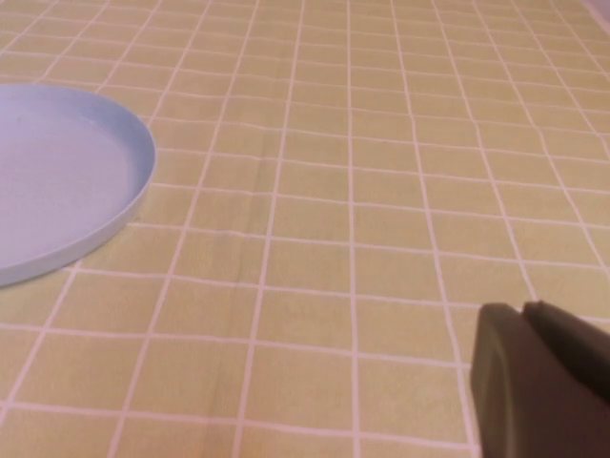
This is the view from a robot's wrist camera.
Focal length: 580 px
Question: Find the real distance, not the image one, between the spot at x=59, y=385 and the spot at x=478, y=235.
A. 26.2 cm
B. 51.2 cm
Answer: A

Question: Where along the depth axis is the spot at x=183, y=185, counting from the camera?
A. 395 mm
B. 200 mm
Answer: A

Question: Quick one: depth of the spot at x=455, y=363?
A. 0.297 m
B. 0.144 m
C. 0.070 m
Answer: A

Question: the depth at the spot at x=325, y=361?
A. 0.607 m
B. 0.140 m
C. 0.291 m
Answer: C

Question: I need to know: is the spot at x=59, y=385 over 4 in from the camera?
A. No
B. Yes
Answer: B

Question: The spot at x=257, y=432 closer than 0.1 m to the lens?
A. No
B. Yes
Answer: A

